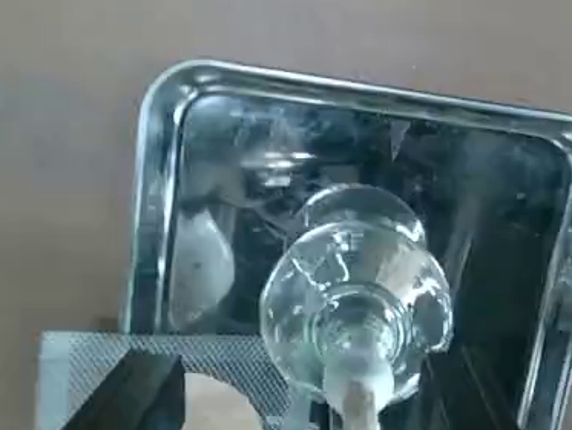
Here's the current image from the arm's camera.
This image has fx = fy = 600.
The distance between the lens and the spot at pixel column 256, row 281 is 28.6 cm.
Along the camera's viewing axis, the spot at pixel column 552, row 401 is 27.5 cm out.
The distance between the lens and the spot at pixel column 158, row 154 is 27.3 cm.
